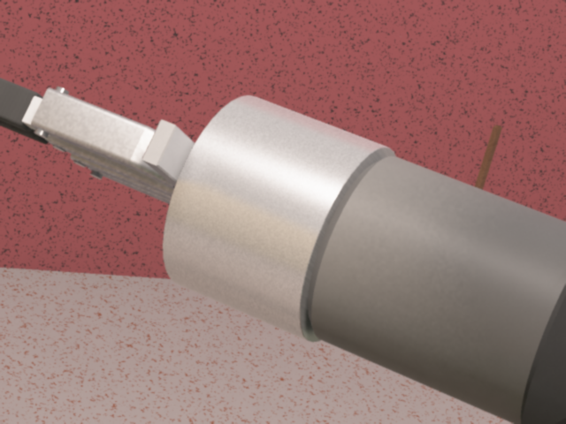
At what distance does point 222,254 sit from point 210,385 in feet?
7.929

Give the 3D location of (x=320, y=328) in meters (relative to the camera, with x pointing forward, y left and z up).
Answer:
(0.501, -0.012, -0.036)

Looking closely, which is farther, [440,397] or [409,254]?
[440,397]

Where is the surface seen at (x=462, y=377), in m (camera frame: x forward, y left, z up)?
(0.480, -0.053, -0.049)

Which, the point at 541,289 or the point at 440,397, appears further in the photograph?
the point at 440,397

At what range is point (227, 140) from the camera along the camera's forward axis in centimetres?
50.4

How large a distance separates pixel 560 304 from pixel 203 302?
107.10 inches

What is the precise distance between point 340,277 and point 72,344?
2.469 meters

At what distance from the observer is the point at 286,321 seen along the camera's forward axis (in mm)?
504

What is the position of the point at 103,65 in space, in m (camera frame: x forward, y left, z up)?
(2.972, 0.327, 0.266)

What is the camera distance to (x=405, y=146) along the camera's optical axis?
323.6 cm

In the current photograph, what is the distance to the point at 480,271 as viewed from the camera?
47.2 cm

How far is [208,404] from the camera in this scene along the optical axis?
111.81 inches

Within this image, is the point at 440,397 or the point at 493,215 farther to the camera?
the point at 440,397

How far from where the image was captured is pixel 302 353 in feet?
10.102

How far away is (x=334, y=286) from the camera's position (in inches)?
19.21

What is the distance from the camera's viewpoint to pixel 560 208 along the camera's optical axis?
11.206 ft

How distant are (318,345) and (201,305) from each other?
242mm

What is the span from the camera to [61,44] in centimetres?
293.0

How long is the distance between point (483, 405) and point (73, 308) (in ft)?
8.485

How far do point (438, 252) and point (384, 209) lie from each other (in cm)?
2.2
